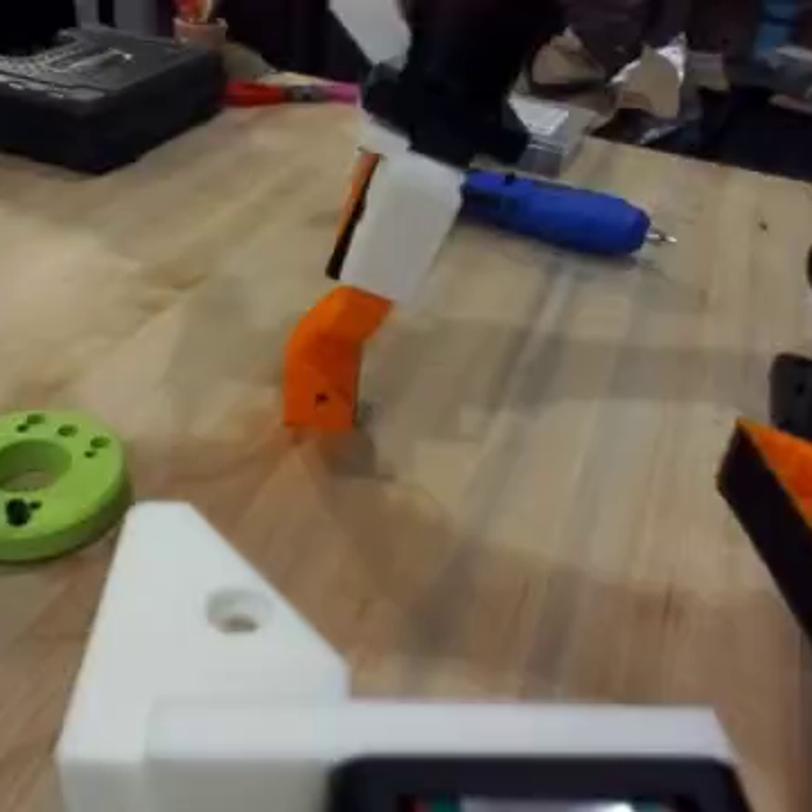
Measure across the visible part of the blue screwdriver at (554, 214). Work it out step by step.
Real size ≈ 4.6 cm
Endpoints: (548, 243), (562, 186)
Size in pixels = sqrt((562 - 548)^2 + (243 - 186)^2) = 59 px
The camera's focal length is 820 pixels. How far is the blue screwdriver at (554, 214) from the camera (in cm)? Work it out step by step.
Distance from the camera = focal length * real size / size in pixels = 820 * 4.6 / 59 = 63.9 cm
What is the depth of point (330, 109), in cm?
89.6
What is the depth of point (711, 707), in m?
0.333
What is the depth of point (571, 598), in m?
0.373
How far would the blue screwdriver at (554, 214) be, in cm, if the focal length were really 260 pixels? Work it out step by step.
Distance from the camera = focal length * real size / size in pixels = 260 * 4.6 / 59 = 20.3 cm
